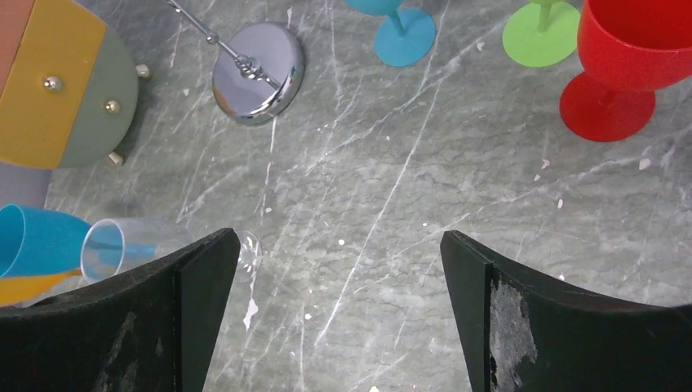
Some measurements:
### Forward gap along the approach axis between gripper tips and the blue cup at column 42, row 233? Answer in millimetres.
About 134 mm

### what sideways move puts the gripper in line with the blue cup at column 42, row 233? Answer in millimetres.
Left 339 mm

